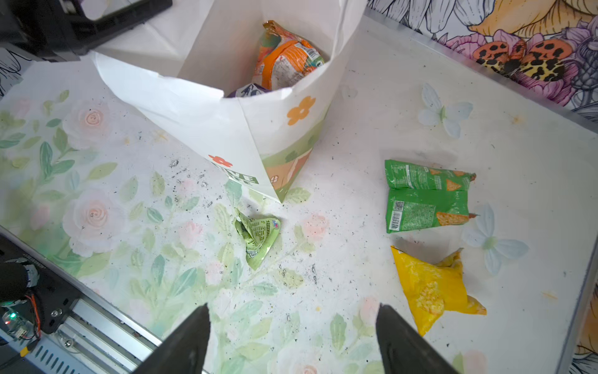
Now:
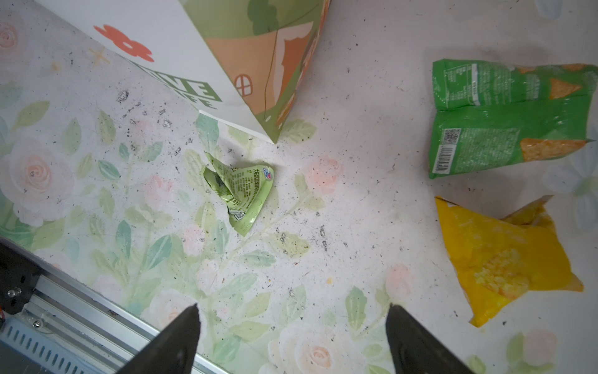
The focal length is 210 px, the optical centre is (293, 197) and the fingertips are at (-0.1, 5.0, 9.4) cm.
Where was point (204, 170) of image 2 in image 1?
[234, 220]
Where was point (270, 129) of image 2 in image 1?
[281, 195]
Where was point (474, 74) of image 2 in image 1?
[407, 170]
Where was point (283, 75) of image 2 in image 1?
[294, 170]
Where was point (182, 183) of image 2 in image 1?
[211, 228]
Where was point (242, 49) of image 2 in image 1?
[278, 167]
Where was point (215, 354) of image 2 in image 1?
[222, 372]
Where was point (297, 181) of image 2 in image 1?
[296, 230]
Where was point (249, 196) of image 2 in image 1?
[263, 240]
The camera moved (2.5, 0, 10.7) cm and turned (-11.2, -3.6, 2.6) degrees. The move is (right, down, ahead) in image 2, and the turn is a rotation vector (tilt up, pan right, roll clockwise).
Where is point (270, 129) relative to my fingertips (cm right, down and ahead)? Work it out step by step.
Same point in image 1: (281, 195)
Lens distortion: small, but non-square pixels can throw off triangulation
Estimated depth: about 22.3 cm
Right of the camera: about -2.4 cm
Down from the camera: about -6.8 cm
From the fingertips = (right, down, depth) - fingertips = (-2.4, -6.8, 22.3) - (-0.1, 5.0, 9.4) = (-2.3, -11.8, 12.9) cm
Between the fingers? no
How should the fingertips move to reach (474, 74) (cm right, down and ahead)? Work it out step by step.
Same point in image 1: (407, 170)
Lens distortion: small
With the camera's turn undone = (407, 170) rotated by (11.2, 3.6, -2.6) degrees = (429, 119)
Disparity in x = 429 - 474 = -45 px
Pixels from centre = 429 - 293 = 136 px
Depth = (focal length * move right - pixels from centre * move ahead) / disparity = (210 * 2.5 - 136 * 10.7) / (-45) = (525 - 1455.2) / (-45) = -930.2 / (-45) = 20.7 cm
Right of the camera: about 17.9 cm
Down from the camera: about -11.4 cm
From the fingertips = (right, down, depth) - fingertips = (17.9, -11.4, 20.7) - (-0.1, 5.0, 9.4) = (18.0, -16.4, 11.3) cm
Between the fingers? no
